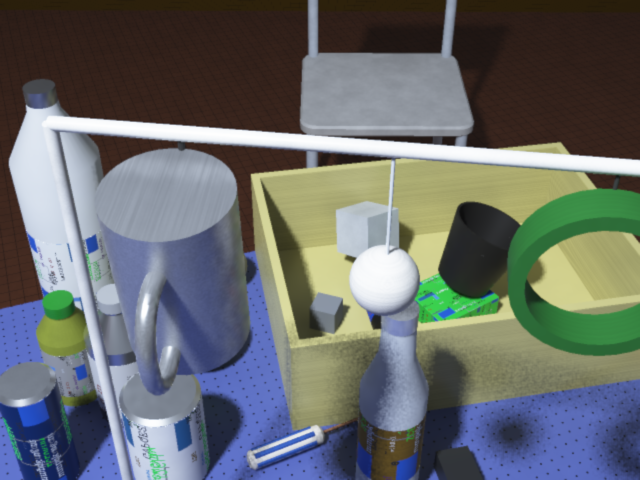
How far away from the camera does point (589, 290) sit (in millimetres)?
1045

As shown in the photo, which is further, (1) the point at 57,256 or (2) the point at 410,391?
(1) the point at 57,256

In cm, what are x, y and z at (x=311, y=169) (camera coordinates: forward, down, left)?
(104.8, -8.6, 1.0)

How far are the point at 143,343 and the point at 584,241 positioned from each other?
30.05 inches

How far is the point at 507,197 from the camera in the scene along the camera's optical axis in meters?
1.13

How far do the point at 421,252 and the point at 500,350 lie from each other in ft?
0.87

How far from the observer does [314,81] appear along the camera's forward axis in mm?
2322

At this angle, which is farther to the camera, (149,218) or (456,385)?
(456,385)

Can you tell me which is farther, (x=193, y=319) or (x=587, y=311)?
(x=587, y=311)

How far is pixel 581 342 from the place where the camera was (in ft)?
1.50

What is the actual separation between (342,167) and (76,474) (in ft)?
1.53

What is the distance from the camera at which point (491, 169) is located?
43.01 inches

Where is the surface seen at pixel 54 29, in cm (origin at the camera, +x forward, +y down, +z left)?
(366.0, -90.0, 113.5)

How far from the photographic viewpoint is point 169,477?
0.80 metres

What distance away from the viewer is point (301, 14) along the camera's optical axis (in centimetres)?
379.2

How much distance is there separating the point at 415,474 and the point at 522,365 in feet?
0.58

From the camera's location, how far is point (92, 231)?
2.896 ft
